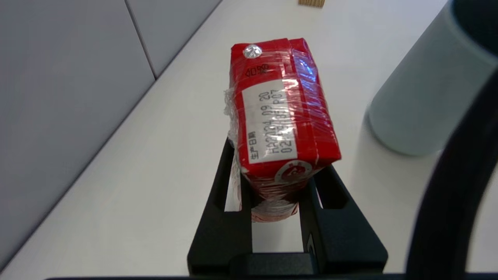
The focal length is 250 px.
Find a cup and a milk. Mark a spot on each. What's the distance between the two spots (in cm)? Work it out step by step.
Cup: at (424, 89), depth: about 15.7 cm
Milk: at (282, 117), depth: about 9.6 cm
Gap in the image plane: about 10.0 cm
Depth gap = 15.7 - 9.6 = 6.1 cm
Total distance = sqrt(gap in the image plane^2 + depth gap^2) = sqrt(10.0^2 + 6.1^2) = 11.7 cm
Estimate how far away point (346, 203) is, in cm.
10.5
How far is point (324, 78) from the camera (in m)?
0.25
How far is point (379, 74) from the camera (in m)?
0.26
